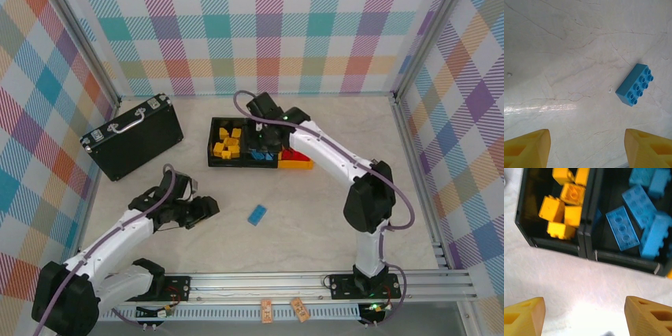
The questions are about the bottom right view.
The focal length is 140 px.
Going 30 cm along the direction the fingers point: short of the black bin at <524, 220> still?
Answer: nope
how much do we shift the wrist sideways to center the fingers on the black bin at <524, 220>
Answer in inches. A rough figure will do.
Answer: 4 in left
